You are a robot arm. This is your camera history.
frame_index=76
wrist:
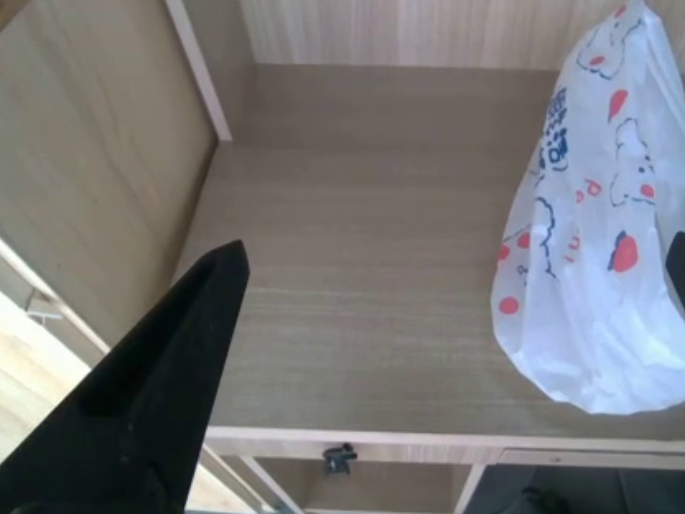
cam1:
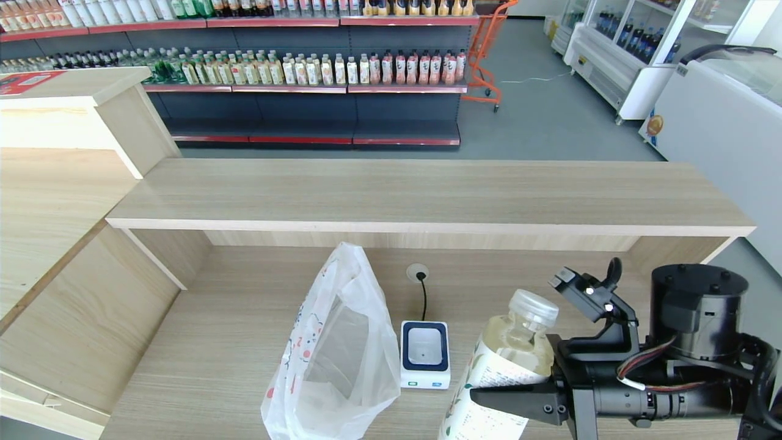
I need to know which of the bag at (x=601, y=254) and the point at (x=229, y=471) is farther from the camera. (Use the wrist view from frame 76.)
the point at (x=229, y=471)
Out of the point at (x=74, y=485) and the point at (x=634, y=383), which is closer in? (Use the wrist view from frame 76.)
the point at (x=74, y=485)
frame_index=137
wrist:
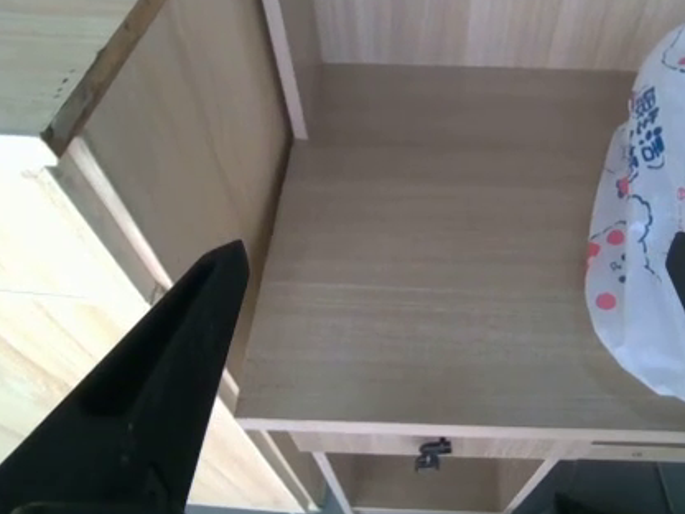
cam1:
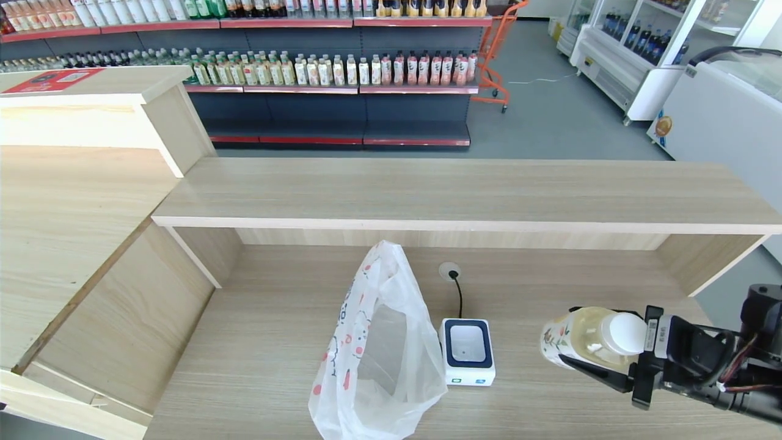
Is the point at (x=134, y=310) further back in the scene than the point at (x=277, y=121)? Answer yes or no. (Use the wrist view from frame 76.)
no
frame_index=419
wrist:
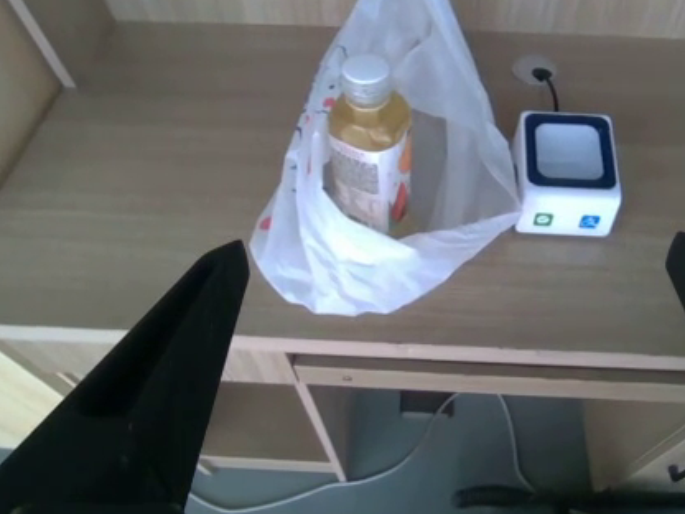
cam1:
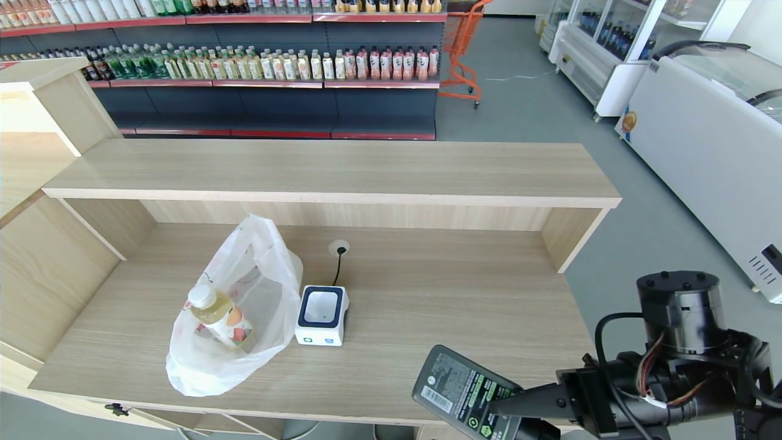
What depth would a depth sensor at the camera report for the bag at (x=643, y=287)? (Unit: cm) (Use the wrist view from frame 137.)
40.7 cm
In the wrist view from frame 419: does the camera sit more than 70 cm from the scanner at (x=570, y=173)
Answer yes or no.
no
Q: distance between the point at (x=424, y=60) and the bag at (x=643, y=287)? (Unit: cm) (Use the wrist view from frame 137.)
39.5 cm
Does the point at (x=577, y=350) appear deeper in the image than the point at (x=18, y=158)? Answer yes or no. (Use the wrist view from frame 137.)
yes
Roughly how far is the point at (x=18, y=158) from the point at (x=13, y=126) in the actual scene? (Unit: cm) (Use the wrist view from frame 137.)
1.6 cm
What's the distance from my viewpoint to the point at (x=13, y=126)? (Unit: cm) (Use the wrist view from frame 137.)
26.1 cm
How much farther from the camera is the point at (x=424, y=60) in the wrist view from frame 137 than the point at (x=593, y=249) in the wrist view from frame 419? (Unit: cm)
17.6 cm
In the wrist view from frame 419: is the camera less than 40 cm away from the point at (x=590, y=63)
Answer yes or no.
no
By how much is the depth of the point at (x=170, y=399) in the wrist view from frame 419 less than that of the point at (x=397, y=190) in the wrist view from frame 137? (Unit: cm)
46.6 cm
